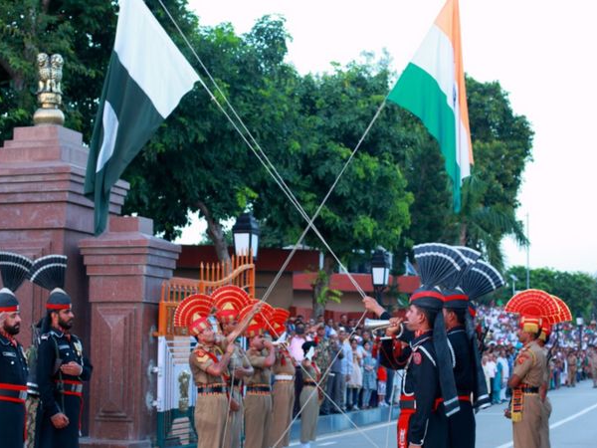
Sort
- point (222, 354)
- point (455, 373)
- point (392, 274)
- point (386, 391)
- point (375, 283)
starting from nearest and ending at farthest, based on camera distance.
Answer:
point (455, 373) < point (222, 354) < point (375, 283) < point (386, 391) < point (392, 274)

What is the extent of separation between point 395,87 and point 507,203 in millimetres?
42757

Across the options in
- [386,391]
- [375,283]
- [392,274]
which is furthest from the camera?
[392,274]

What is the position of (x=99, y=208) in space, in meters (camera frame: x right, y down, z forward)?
(-2.26, -0.18, 12.80)

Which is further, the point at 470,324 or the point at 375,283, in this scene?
the point at 375,283

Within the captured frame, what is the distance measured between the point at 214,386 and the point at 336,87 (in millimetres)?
23724

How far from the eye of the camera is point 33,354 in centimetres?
1159

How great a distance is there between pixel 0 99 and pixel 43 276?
10848 millimetres

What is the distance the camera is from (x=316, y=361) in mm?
22252

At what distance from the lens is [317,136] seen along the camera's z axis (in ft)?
107

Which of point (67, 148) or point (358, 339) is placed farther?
point (358, 339)

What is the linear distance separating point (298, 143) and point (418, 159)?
17.3 meters

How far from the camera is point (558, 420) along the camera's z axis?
2493 cm

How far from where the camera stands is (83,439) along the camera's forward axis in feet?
44.3

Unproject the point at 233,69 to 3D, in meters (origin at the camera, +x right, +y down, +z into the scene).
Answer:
(-1.59, -3.77, 27.45)

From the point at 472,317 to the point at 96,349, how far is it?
5.26 m

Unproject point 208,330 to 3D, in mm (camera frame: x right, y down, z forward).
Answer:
(-998, 1174, 12488)

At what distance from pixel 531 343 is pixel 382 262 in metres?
11.4

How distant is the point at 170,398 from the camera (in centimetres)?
1396

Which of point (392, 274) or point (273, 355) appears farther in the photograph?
point (392, 274)

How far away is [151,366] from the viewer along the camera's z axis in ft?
45.0

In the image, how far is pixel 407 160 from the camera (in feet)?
123

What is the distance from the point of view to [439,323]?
8.83 meters
